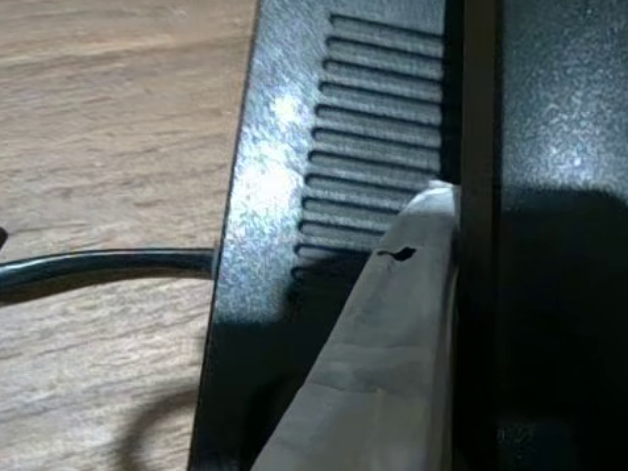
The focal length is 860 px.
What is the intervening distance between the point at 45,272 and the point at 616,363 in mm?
137

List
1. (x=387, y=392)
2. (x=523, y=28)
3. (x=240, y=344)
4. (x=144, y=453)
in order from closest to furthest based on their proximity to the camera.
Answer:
(x=387, y=392), (x=523, y=28), (x=240, y=344), (x=144, y=453)

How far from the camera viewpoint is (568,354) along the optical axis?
0.090m

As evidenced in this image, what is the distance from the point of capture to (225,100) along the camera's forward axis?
0.205 m

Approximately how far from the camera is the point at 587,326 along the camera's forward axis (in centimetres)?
9.0

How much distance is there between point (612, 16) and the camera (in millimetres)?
100

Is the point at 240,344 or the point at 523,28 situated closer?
the point at 523,28

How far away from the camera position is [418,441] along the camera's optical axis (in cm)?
7.3

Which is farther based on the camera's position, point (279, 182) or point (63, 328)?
point (63, 328)

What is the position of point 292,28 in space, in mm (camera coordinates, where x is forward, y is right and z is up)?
(171, -3, 40)

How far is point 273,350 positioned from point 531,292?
8.0 cm

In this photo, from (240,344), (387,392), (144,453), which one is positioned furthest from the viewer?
(144,453)

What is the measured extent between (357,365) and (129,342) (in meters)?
0.124

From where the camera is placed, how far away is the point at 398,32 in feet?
0.557

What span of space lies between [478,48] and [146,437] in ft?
0.408

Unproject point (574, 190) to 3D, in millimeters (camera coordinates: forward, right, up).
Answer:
(94, 30, 5)

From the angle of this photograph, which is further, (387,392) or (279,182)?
(279,182)

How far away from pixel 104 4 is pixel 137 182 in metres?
0.041

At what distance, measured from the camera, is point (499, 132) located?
9.7cm

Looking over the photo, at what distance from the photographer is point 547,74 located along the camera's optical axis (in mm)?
99

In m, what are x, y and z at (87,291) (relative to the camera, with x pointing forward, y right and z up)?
(0.200, -0.047, -0.012)

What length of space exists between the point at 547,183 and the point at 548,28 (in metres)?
0.020

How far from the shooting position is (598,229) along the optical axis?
93mm
